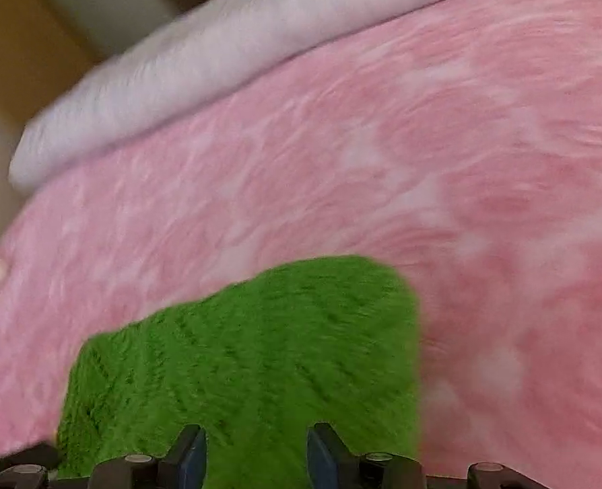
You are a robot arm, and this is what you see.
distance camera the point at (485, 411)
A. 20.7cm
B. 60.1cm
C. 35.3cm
A
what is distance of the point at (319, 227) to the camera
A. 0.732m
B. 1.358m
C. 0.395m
C
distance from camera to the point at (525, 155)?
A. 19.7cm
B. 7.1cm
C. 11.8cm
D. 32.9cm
D
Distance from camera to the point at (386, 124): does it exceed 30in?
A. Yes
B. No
B
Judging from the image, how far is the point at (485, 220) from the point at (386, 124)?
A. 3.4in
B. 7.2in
B
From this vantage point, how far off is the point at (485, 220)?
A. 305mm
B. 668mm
A
